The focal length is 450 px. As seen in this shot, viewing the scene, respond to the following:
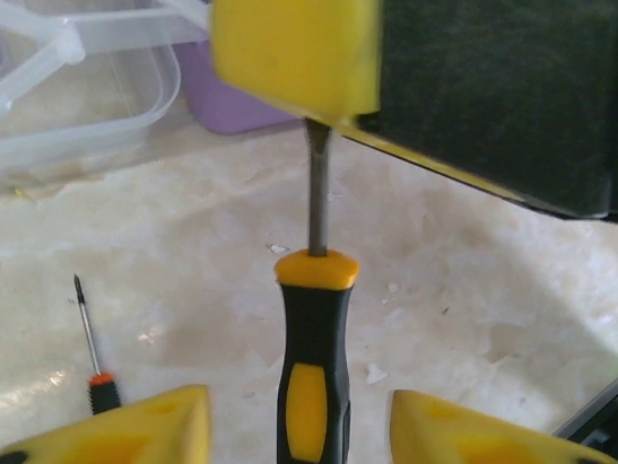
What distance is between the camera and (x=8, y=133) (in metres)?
0.23

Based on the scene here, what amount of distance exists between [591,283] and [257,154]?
294 mm

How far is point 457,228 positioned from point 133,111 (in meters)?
0.23

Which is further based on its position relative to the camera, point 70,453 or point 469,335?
point 469,335

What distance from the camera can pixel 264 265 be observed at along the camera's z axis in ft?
0.86

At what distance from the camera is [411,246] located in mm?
306

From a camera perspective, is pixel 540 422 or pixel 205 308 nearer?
pixel 205 308

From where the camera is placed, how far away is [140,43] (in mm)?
175

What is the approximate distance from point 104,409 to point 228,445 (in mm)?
66

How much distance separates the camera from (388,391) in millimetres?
270

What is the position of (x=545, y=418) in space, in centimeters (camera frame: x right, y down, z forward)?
(16.8, 13.3, 31.2)

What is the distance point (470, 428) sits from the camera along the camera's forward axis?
72 millimetres

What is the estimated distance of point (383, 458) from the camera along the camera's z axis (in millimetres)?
258

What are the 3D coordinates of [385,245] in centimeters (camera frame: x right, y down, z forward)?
(5.1, 0.9, 29.8)

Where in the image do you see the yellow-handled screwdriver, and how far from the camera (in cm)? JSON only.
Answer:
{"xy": [313, 393], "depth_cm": 9.1}

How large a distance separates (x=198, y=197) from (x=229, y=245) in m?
0.03

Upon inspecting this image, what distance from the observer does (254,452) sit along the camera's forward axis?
0.757ft

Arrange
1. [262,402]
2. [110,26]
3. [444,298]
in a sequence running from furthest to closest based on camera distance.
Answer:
1. [444,298]
2. [262,402]
3. [110,26]
